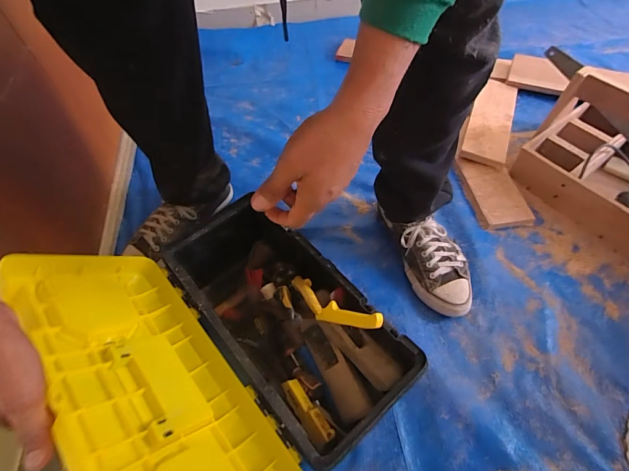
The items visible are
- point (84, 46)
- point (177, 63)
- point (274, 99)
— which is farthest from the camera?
point (274, 99)

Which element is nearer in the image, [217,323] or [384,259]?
[217,323]

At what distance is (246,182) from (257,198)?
0.467 m

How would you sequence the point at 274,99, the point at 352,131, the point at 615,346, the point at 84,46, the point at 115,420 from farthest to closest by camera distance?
the point at 274,99 > the point at 615,346 > the point at 84,46 > the point at 115,420 > the point at 352,131

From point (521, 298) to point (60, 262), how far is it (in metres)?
0.740

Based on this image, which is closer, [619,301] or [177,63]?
[177,63]

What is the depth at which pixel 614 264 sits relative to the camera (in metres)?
0.686

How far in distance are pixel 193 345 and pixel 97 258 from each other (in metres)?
0.193

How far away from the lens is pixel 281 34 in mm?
1129

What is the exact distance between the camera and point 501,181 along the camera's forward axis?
79.4 centimetres

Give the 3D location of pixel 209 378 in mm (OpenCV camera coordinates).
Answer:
(-140, 190, 476)

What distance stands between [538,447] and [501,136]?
65.3 cm

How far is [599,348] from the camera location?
595 millimetres

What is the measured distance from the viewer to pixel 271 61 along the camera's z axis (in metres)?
1.098

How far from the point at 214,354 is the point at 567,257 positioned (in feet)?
2.191

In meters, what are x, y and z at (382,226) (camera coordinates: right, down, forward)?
(0.144, -0.019, 0.764)

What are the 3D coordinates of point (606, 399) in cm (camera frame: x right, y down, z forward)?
(45.1, 25.4, 55.4)

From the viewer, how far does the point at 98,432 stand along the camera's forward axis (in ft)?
1.173

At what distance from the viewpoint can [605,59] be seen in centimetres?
104.8

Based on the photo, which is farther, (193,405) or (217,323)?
(217,323)

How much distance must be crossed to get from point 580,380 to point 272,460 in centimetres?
49.4

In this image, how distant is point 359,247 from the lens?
749mm

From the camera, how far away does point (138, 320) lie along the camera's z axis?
1.658ft
